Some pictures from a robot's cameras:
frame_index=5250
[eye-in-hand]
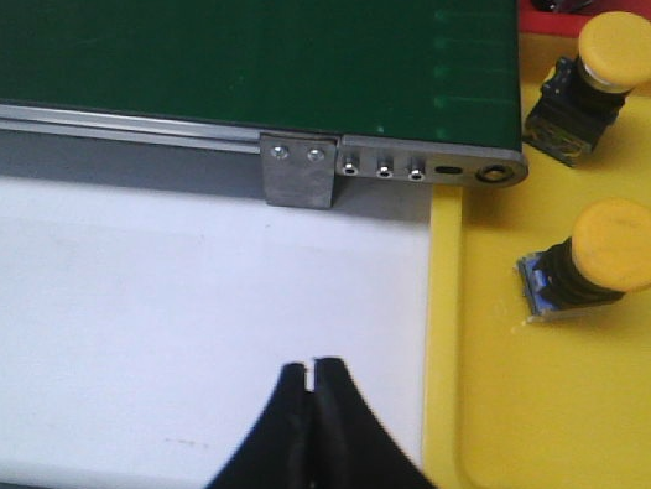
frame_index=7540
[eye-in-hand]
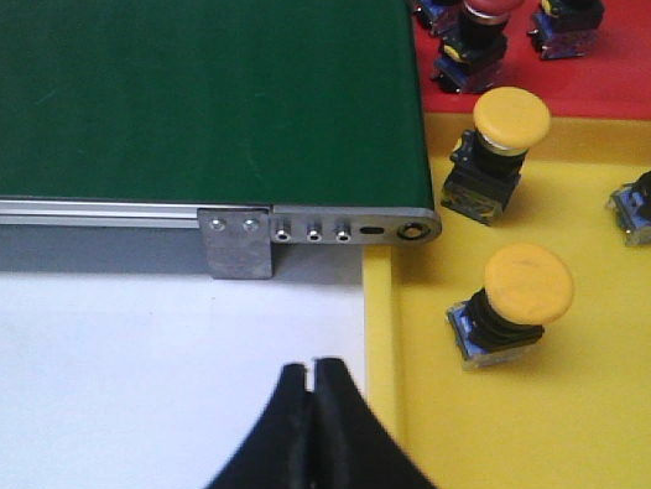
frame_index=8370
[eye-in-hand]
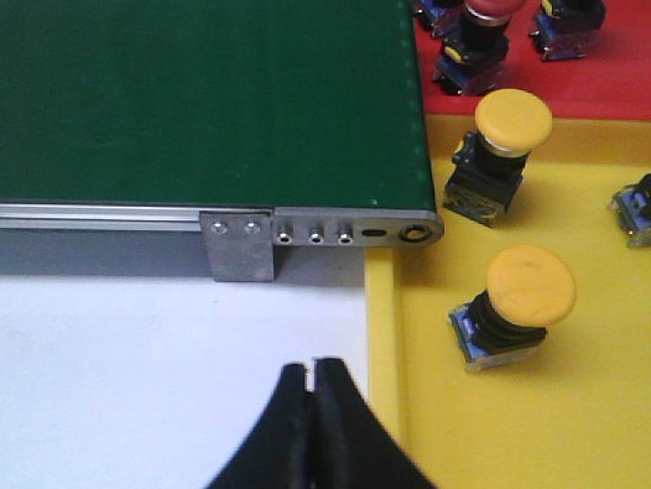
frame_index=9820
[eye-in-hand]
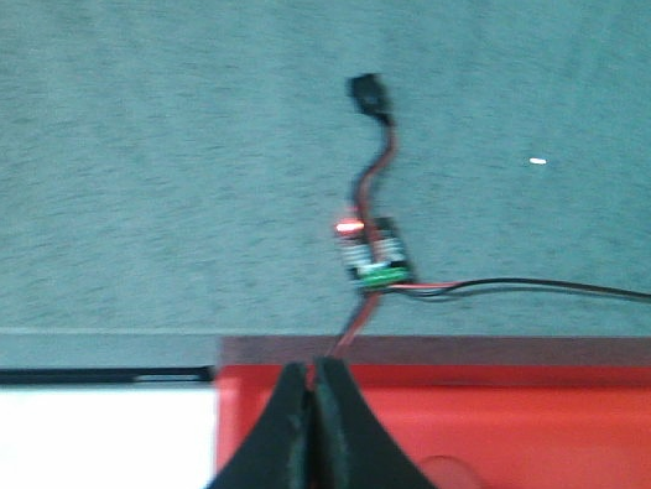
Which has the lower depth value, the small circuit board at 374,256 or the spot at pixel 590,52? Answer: small circuit board at 374,256
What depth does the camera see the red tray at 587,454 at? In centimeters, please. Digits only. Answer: 38
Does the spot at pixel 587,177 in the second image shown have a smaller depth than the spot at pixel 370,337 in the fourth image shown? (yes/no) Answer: No.
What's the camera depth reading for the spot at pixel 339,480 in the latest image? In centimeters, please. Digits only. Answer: 8
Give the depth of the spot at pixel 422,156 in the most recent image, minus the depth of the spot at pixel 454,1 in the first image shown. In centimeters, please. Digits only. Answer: 11
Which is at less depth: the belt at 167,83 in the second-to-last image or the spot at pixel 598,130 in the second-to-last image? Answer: belt at 167,83 in the second-to-last image
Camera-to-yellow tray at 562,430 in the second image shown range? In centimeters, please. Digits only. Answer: 31
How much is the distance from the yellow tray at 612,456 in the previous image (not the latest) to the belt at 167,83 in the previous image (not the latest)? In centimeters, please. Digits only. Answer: 29
